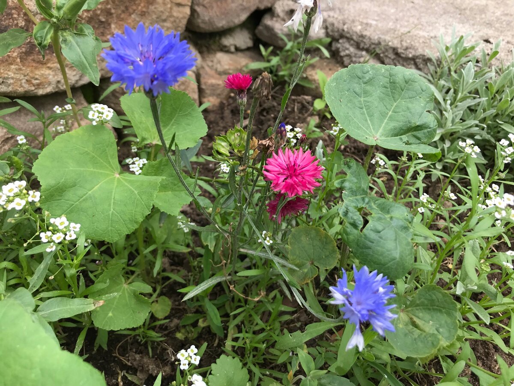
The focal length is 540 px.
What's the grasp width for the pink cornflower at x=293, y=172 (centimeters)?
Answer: 3.7
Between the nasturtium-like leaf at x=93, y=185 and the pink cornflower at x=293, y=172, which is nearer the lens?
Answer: pink cornflower
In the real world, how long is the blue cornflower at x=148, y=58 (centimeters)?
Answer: 5.1
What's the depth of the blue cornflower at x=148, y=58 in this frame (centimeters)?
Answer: 30.8
